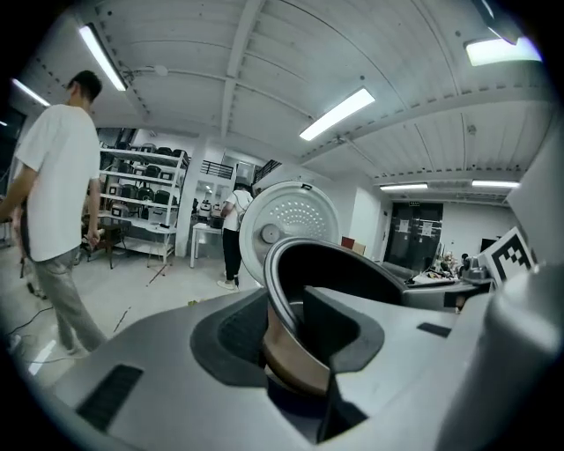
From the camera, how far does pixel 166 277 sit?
1.469 m

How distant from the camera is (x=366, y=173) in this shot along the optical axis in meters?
3.267

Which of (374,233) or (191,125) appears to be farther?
(374,233)

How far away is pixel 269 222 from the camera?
0.953ft

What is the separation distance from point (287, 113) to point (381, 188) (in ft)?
9.229

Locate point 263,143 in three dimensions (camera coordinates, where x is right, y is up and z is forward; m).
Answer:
(-0.542, 1.960, 2.880)

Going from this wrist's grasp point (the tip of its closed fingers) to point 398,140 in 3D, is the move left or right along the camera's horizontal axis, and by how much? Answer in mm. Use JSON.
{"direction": "right", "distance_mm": 1956}

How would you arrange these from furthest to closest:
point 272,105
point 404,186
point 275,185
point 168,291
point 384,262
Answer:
point 384,262 > point 404,186 > point 272,105 > point 168,291 > point 275,185

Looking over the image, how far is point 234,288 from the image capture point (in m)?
1.705

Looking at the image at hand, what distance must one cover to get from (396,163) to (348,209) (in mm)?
1610

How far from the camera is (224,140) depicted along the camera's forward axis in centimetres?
248.3

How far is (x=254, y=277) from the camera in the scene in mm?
263

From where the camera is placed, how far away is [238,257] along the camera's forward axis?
1.846m

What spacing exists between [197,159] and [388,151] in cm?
383.7

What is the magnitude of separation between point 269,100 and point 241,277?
2.847 metres

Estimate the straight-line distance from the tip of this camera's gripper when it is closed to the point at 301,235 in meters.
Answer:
0.216

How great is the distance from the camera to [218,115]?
1.952 meters

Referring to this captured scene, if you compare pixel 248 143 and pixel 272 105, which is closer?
pixel 272 105

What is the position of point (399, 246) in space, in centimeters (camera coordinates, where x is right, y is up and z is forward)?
(412.1, -78.1, 393.0)

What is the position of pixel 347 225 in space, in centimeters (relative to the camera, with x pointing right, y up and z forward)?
(160.6, -3.3, 327.3)

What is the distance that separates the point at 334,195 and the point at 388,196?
2.221 meters

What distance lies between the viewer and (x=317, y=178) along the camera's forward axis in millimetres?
4498

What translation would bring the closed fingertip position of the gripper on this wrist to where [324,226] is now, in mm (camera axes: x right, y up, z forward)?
(96, 48, 236)

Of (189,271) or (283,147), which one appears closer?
(189,271)

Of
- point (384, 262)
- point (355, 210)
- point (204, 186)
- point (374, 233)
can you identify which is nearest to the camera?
point (355, 210)

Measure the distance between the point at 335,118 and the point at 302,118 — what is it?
851 mm

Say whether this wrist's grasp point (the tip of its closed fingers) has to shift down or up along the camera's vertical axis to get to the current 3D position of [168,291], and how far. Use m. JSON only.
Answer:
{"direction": "down", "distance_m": 0.773}
